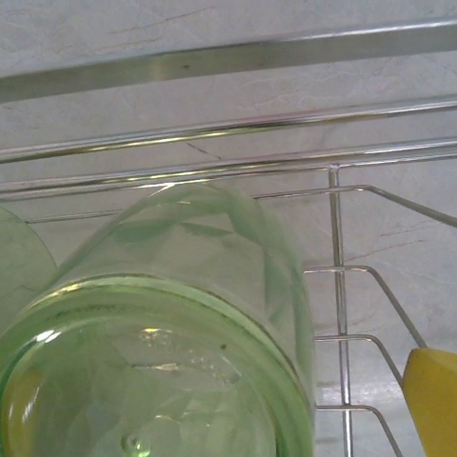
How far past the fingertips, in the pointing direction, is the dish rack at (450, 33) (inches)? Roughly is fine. around 4 in
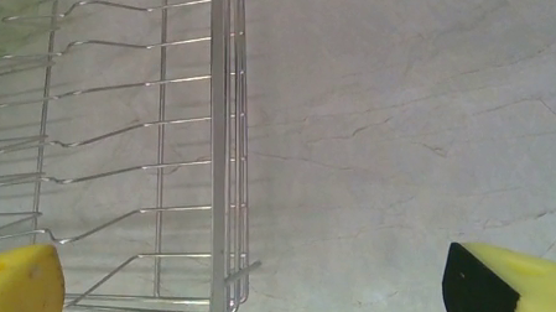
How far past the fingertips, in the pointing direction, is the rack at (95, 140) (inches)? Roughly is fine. around 11 in
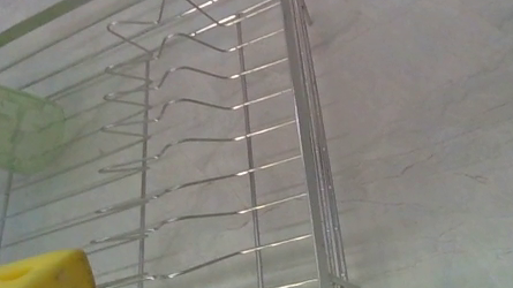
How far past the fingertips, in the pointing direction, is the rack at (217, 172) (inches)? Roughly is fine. around 10 in
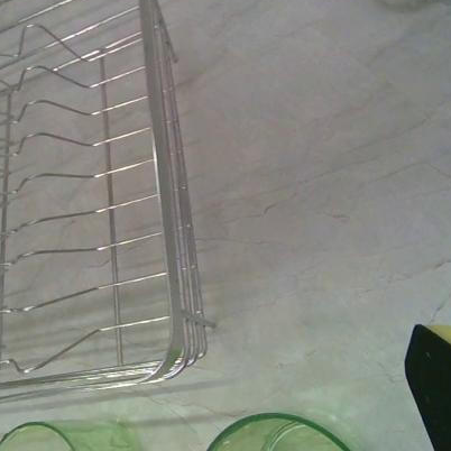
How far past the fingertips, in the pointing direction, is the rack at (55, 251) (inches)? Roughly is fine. around 10 in
